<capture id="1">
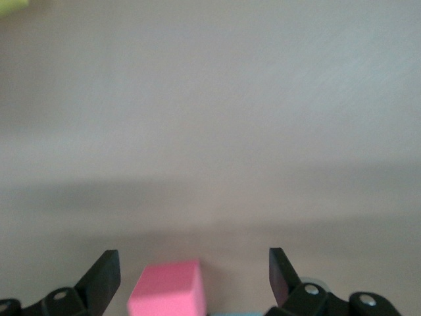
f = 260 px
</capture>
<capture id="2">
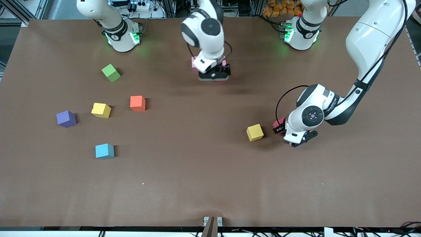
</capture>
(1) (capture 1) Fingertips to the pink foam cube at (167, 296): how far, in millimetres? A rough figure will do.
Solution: 92 millimeters
